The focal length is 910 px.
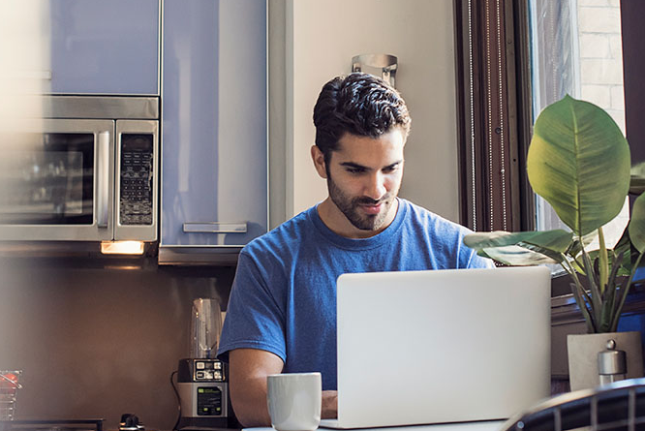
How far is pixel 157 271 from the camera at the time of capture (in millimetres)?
2886

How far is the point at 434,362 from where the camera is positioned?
123 cm

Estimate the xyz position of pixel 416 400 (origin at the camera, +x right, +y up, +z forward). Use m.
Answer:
(0.13, -0.25, 1.23)

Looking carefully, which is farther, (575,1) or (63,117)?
(63,117)

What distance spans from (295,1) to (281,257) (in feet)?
3.59

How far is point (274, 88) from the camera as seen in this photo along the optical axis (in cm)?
283

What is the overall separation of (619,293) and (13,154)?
1.89 metres

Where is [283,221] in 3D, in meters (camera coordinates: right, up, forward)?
(-0.12, -0.02, 2.74)

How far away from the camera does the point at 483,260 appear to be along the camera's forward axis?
1783 millimetres

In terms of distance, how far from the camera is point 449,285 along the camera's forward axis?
4.06 ft

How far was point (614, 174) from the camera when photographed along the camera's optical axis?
1224mm

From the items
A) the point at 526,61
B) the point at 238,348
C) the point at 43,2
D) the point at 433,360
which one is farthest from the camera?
the point at 43,2

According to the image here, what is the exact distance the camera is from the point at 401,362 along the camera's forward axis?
48.2 inches

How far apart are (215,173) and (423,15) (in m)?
0.77

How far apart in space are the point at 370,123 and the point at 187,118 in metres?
1.06

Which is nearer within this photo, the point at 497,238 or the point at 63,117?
the point at 497,238

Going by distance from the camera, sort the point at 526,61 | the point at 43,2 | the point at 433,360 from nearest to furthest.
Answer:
the point at 433,360, the point at 526,61, the point at 43,2

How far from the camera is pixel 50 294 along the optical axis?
9.30 ft

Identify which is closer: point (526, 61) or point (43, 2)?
point (526, 61)

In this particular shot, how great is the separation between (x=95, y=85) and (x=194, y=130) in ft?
1.03

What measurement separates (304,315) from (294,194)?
0.88 m

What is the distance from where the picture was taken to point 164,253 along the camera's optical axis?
8.77 ft

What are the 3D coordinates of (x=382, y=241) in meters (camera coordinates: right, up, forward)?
(0.12, -0.05, 1.81)
